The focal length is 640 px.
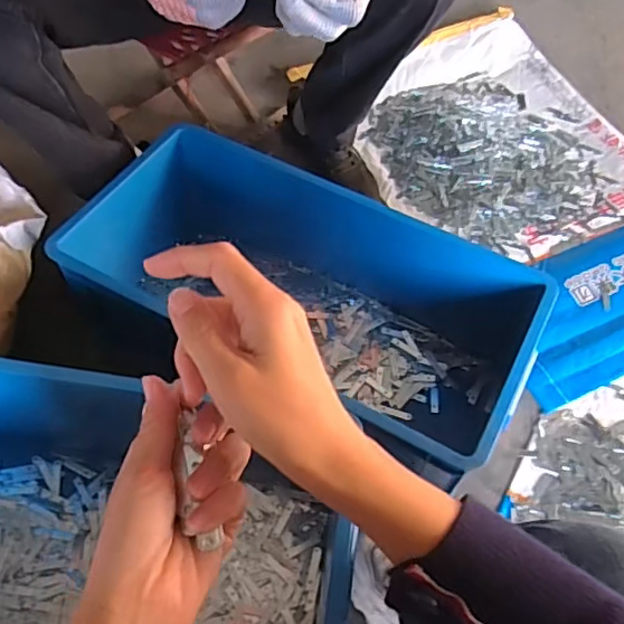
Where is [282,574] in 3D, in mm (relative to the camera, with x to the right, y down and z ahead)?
(-36, 319, 778)

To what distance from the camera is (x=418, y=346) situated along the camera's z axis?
3.168ft

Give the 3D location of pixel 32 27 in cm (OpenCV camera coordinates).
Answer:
(-32.3, -32.9, 73.9)

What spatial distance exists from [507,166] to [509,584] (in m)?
1.06

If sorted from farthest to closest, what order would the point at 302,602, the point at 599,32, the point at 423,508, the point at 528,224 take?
the point at 599,32, the point at 528,224, the point at 302,602, the point at 423,508

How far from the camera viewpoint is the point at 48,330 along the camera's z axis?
101.8cm

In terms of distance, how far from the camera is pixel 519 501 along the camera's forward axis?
85.2 centimetres

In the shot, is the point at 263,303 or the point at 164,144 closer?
the point at 263,303

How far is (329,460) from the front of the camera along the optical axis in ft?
0.93

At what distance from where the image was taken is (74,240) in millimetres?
826

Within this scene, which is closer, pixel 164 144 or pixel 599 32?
pixel 164 144

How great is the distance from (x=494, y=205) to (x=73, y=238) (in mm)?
730

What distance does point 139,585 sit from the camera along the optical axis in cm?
28.5

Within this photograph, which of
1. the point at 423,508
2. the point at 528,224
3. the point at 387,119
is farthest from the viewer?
the point at 387,119

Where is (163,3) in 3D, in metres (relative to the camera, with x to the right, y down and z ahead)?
(-0.138, -0.288, 0.597)

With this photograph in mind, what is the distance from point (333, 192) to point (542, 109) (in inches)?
24.97

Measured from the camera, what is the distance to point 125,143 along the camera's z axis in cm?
98.2

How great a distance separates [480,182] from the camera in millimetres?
1184

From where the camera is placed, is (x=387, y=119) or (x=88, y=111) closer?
(x=88, y=111)

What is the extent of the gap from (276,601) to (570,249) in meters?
0.76

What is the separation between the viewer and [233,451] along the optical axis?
319 mm

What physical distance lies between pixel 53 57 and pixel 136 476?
68.6cm

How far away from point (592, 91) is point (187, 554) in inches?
56.64
